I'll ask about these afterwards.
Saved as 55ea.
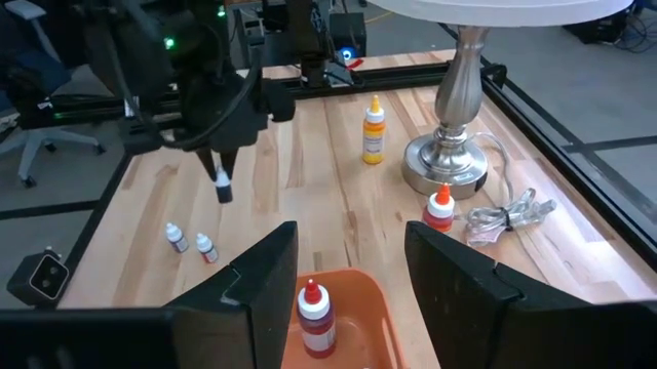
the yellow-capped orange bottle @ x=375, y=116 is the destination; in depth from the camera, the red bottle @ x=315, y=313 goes farther
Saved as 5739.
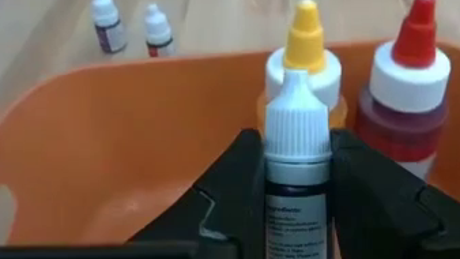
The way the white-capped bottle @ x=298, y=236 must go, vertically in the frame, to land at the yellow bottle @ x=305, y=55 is up.
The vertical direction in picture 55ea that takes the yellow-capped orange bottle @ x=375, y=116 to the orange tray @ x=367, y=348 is down.
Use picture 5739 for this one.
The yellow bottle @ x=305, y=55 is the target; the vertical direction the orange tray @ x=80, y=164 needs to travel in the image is up.
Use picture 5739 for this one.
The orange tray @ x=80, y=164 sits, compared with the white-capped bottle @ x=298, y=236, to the left in the photo.
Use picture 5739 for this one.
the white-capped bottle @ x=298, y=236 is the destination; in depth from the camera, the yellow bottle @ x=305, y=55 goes closer
